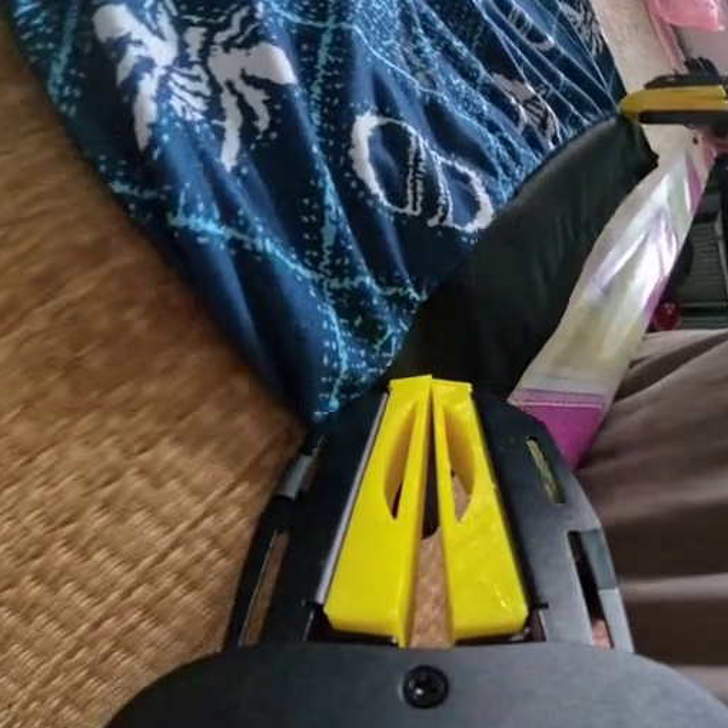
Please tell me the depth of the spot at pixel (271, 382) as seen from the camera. Around 152 millimetres
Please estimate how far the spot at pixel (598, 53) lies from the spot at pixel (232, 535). Around 569 millimetres
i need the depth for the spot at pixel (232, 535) Around 144 millimetres
